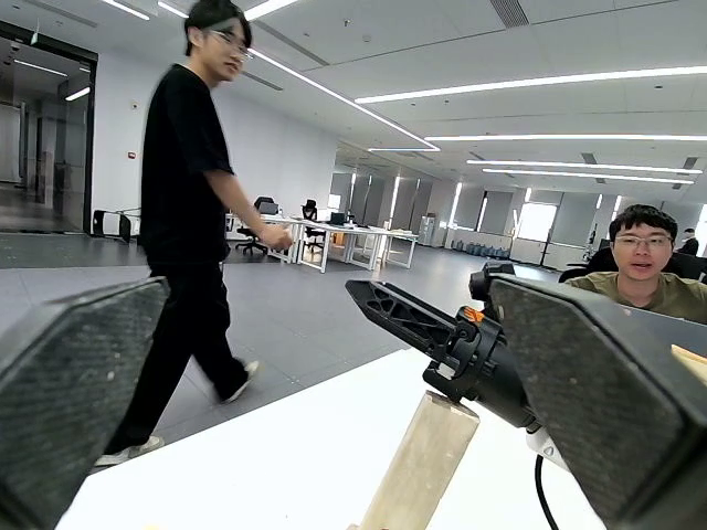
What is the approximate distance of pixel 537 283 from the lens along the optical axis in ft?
0.255

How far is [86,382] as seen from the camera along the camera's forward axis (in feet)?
0.204

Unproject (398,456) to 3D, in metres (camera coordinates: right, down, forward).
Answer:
(0.035, 0.130, 0.247)

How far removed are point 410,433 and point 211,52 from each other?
130.5cm

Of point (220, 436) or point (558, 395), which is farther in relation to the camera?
point (220, 436)

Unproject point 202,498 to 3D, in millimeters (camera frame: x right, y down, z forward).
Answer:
(-172, 254, 390)

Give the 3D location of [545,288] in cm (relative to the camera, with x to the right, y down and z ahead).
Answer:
(4.2, 0.2, 7.2)

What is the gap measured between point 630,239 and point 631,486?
120.9 cm

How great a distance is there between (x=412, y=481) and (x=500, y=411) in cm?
8.6

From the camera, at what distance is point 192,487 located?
401 mm

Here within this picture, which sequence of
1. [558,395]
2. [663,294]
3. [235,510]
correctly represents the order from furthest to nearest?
[663,294] > [235,510] > [558,395]

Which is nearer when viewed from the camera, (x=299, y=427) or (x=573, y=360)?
(x=573, y=360)

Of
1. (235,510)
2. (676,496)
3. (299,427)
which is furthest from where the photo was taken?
(299,427)

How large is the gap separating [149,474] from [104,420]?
0.444 metres

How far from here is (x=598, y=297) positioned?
6.6 centimetres

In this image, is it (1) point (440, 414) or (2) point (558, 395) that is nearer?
(2) point (558, 395)

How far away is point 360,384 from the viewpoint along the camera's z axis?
0.709m

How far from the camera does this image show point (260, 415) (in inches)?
21.75

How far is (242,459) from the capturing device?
1.501 ft

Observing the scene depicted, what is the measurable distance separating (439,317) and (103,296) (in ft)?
0.645

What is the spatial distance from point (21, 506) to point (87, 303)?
0.110 ft

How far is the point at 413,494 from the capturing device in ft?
0.796

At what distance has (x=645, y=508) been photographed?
0.162ft
